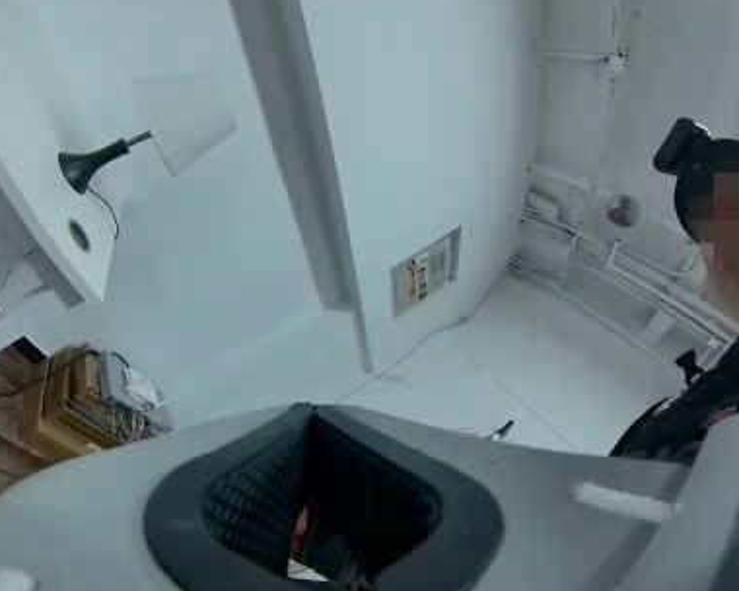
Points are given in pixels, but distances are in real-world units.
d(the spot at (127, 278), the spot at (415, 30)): 142.2 cm
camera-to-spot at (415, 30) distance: 86.6 cm
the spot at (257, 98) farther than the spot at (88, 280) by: 45.5 cm
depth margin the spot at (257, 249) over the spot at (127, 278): 28.0 cm
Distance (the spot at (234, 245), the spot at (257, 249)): 10.1 cm
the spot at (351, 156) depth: 99.0 cm
